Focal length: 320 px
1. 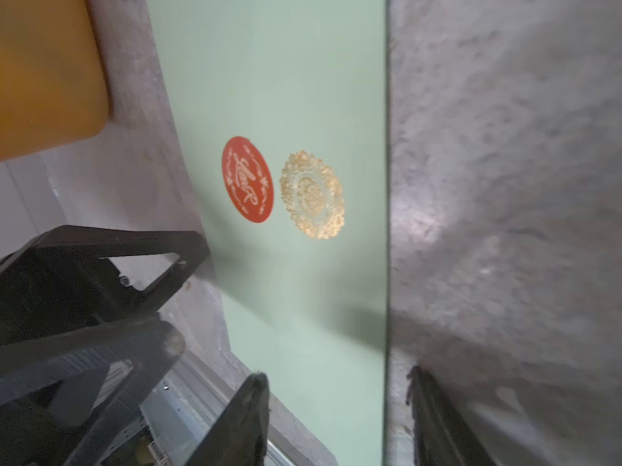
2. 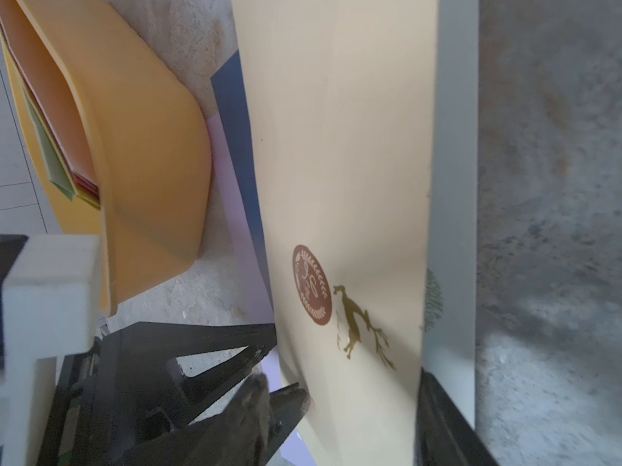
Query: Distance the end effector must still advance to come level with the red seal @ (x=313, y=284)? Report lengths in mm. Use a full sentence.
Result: Projected onto the approach axis, the distance from the fingertips to the red seal @ (x=313, y=284) comes to 53 mm.
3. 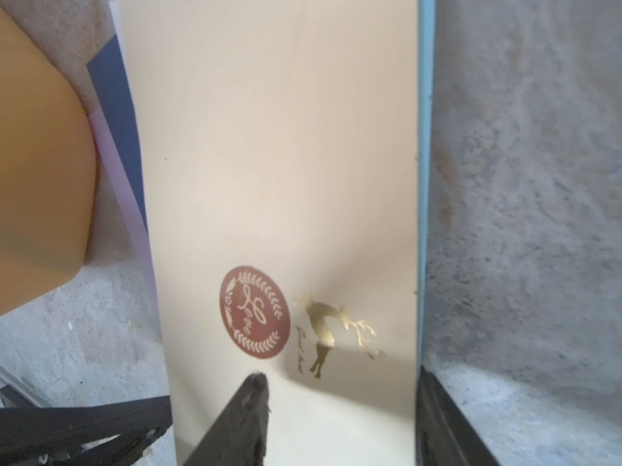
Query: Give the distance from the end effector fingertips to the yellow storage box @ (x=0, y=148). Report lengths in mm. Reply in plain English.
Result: Straight-line range from the fingertips to the yellow storage box @ (x=0, y=148): 173 mm.
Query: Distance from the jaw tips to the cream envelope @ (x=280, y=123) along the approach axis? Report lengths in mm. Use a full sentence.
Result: The cream envelope @ (x=280, y=123) lies ahead of the gripper tips, along the gripper axis, by 32 mm.
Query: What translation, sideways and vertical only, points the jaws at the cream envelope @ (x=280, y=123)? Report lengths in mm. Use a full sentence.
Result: In the wrist camera view, aligning the jaws with the cream envelope @ (x=280, y=123) takes a move of 18 mm left and 65 mm up.
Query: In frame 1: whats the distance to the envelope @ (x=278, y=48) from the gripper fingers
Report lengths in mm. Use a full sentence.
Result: The Euclidean distance from the gripper fingertips to the envelope @ (x=278, y=48) is 91 mm.
